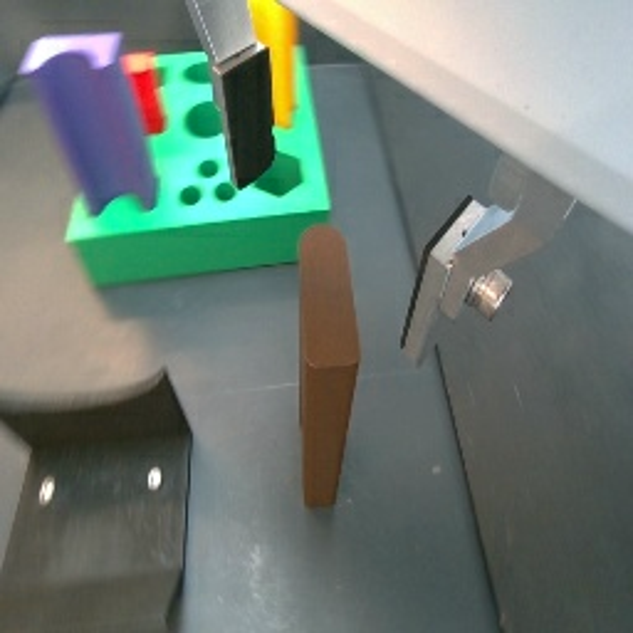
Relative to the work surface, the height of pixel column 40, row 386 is 0.0 inches.
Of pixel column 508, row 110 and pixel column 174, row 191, pixel column 174, row 191 is lower.
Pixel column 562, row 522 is 1.9 inches above the work surface.
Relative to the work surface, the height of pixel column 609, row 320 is 3.8 inches.
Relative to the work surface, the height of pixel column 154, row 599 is 1.1 inches.
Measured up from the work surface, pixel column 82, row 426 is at 1.4 inches.
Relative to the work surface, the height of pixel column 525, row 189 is 9.2 inches.
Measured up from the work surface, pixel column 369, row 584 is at 0.0 inches.
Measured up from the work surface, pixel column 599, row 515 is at 2.5 inches.
